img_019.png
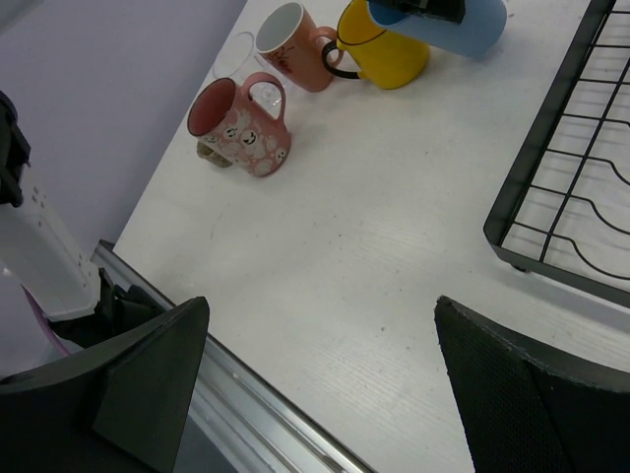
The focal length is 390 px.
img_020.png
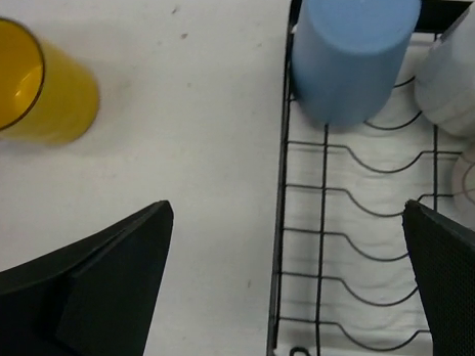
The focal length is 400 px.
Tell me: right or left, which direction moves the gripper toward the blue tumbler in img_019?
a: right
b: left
a
